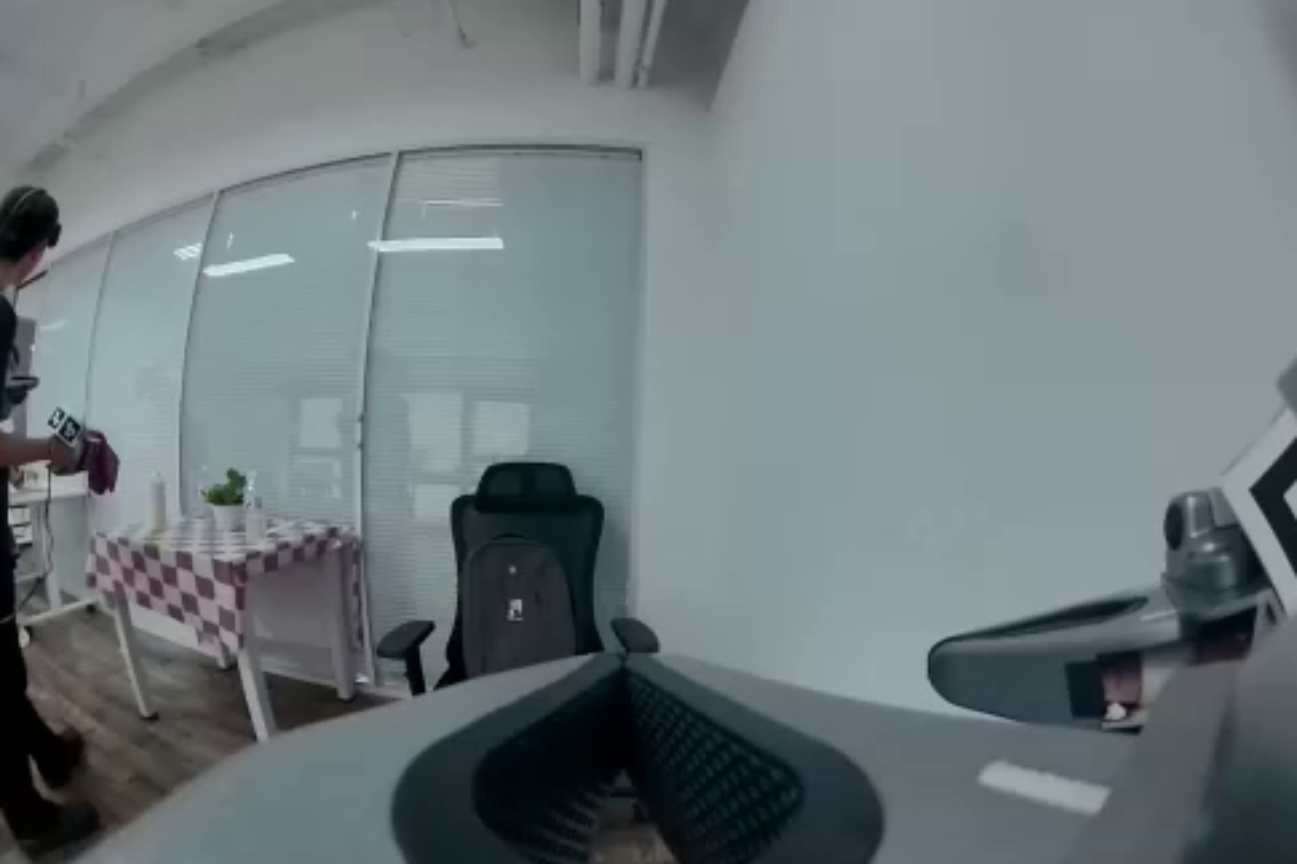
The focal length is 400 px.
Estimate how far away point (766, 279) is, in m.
1.09
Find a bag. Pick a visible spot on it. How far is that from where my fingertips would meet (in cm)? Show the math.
Where the fingertips would meet: pixel (650, 647), depth: about 11.0 cm
Bag: pixel (517, 619), depth: about 114.8 cm
Ahead = object depth - fingertip depth = 114.8 - 11.0 = 103.8 cm
Right of the fingertips: about -32.5 cm
Down from the fingertips: about 42.0 cm
Total distance = sqrt(ahead^2 + right^2 + down^2) = sqrt(103.8^2 + (-32.5)^2 + 42.0^2) = 116.6 cm
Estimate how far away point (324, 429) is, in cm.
147.1
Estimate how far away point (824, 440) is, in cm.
81.9
